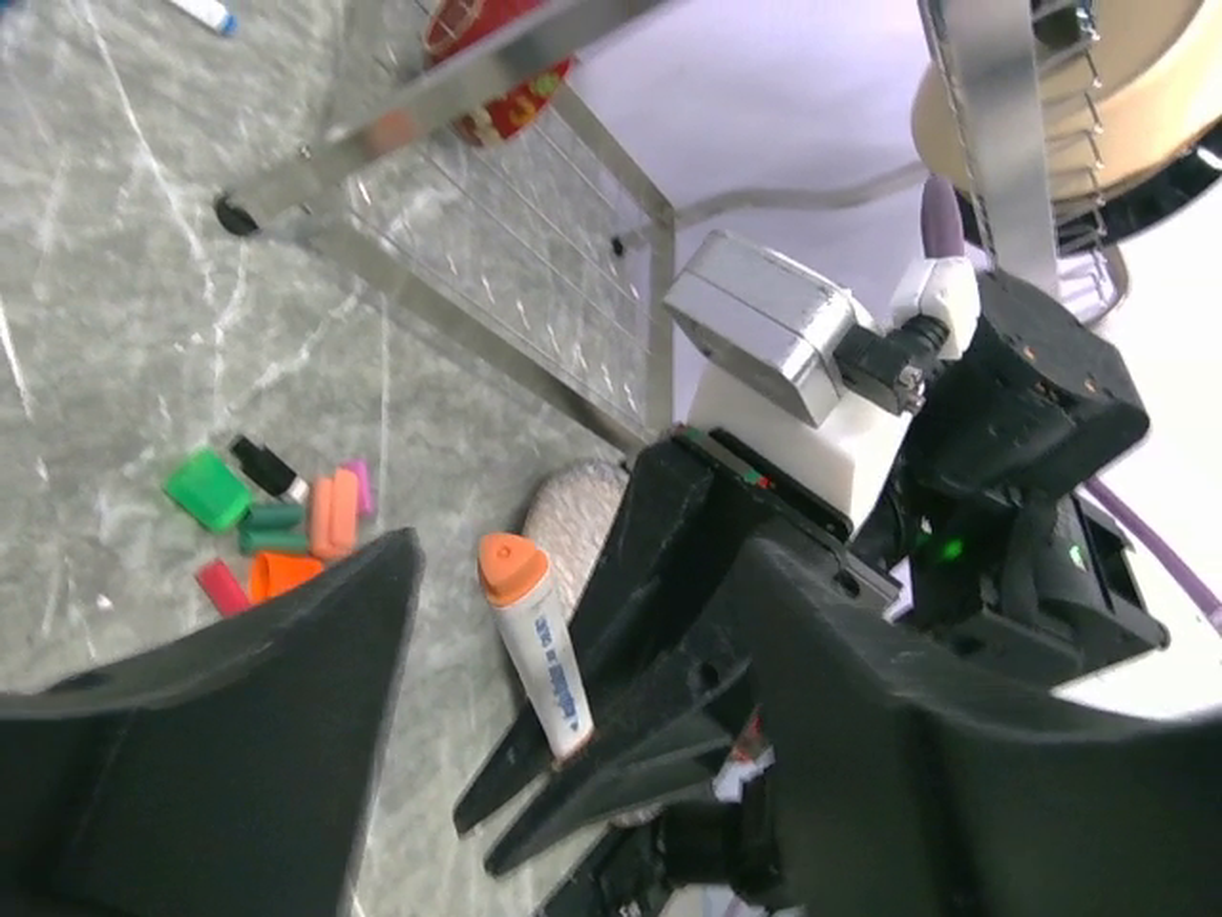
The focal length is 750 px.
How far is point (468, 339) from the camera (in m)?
0.49
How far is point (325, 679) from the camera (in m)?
0.10
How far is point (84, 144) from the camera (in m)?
0.33
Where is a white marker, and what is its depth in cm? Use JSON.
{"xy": [516, 572], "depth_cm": 13.8}
